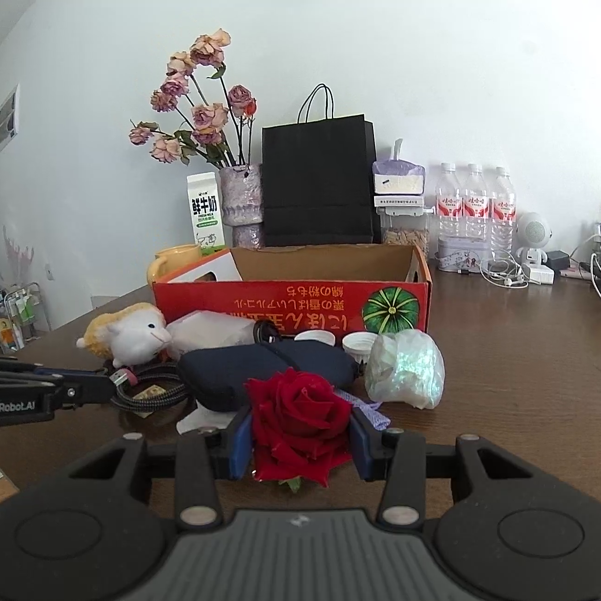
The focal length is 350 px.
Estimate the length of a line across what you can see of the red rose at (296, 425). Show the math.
Real size ~ 4.4 cm
Endpoints: (295, 479), (299, 370)
Size in pixels = sqrt((299 - 295)**2 + (479 - 370)**2) = 109 px
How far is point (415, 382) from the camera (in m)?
0.23
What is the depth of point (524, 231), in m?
0.60
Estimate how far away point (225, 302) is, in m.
0.38
